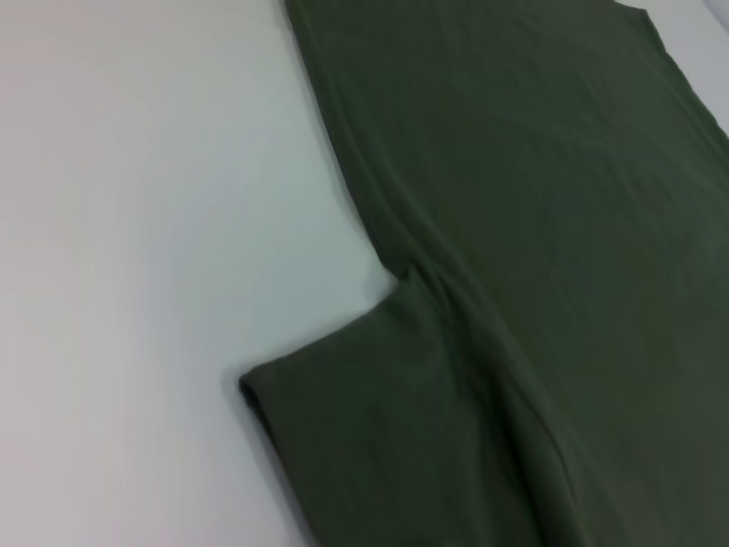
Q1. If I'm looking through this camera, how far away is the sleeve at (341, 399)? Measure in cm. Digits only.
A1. 23.9

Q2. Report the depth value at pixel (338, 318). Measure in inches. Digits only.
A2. 10.4

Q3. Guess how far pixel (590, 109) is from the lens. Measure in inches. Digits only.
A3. 21.1

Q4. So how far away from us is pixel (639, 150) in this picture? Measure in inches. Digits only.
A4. 21.2

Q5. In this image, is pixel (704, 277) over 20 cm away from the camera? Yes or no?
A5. Yes

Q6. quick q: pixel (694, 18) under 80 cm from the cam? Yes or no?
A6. No

